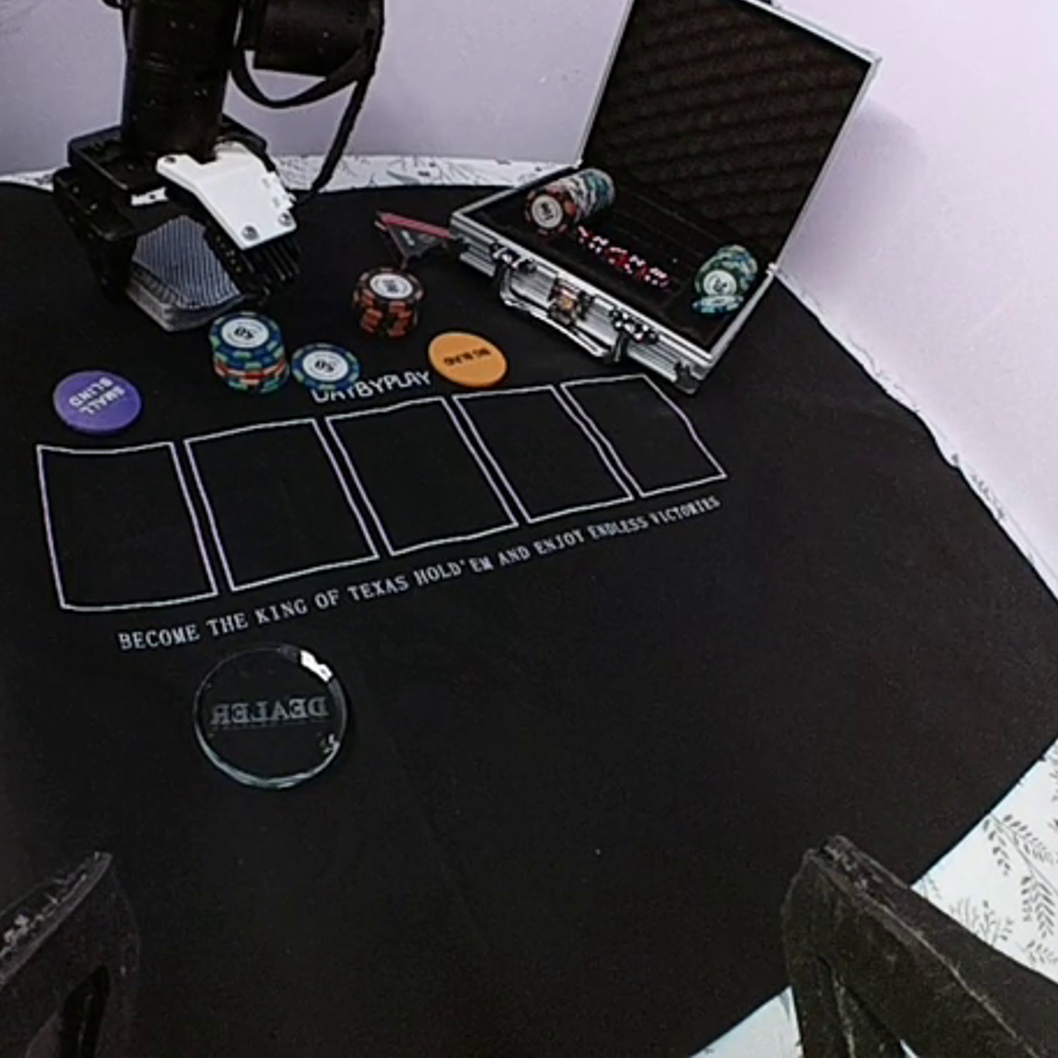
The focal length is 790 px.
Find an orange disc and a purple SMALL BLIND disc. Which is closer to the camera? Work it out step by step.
Orange disc: at (464, 357), depth ≈ 47.8 cm
Purple SMALL BLIND disc: at (100, 403), depth ≈ 37.9 cm
Compare the depths: 37.9 < 47.8
Answer: purple SMALL BLIND disc
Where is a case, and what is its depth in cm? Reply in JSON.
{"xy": [728, 103], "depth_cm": 55.6}
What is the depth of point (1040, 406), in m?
0.496
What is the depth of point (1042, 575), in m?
0.494
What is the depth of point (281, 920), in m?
0.247
